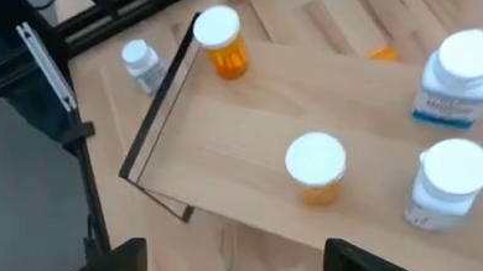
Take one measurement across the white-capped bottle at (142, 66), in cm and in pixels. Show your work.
Physical size ≈ 4.9 cm
Opposite edges: (131, 76), (157, 54)
Size in the image = √((157 − 131)² + (76 − 54)²) = 34 px
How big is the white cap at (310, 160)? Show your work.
Physical size ≈ 4.5 cm
Opposite edges: (285, 160), (346, 160)
Size in the image = 346 − 285 = 61 px
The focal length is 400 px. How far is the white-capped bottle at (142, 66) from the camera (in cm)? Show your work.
Depth = focal length × physical size ÷ size in the image = 400 × 4.9 ÷ 34 = 57.6 cm
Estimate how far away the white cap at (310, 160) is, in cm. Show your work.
Depth = focal length × physical size ÷ size in the image = 400 × 4.5 ÷ 61 = 29.5 cm
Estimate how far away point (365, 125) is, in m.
0.374
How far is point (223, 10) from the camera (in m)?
0.385
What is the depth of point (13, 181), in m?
1.644
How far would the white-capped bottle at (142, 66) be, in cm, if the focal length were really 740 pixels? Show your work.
Depth = focal length × physical size ÷ size in the image = 740 × 4.9 ÷ 34 = 106.6 cm
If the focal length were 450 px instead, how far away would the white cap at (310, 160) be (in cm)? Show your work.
Depth = focal length × physical size ÷ size in the image = 450 × 4.5 ÷ 61 = 33.2 cm
